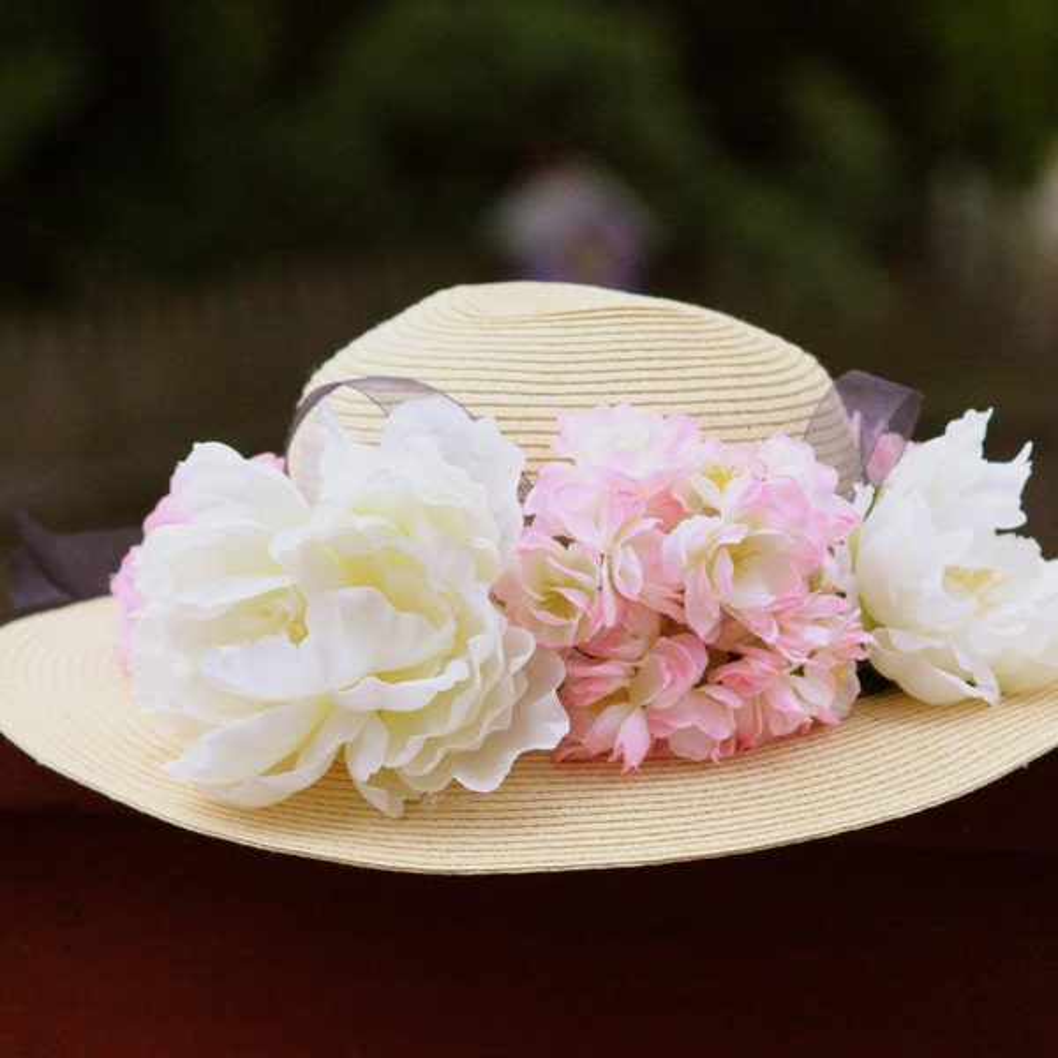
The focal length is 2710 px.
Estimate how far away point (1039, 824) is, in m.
0.858
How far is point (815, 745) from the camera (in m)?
0.851
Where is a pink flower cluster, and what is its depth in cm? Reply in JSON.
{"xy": [686, 586], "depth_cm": 82.3}
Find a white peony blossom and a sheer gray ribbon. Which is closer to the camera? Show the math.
White peony blossom: at (344, 616), depth ≈ 78.3 cm
Sheer gray ribbon: at (863, 424), depth ≈ 94.2 cm
Depths: 78.3 < 94.2
Closer: white peony blossom
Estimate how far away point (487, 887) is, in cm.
87.6
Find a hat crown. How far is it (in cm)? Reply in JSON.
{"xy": [588, 362], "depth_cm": 90.0}
